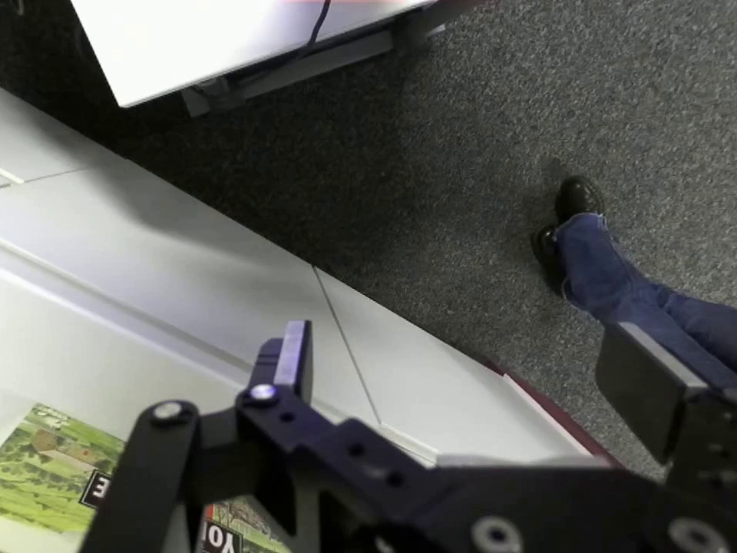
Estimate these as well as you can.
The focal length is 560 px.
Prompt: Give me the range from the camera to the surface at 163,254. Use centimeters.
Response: About 70.4 cm.

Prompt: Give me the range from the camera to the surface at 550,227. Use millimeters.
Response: 1724 mm from the camera.

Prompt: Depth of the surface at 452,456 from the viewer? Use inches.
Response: 24.5 in.

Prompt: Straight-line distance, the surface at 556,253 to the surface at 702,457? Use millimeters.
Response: About 1651 mm.

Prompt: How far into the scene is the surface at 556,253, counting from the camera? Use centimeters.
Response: Roughly 166.7 cm from the viewpoint.

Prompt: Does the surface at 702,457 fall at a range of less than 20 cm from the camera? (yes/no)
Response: Yes.

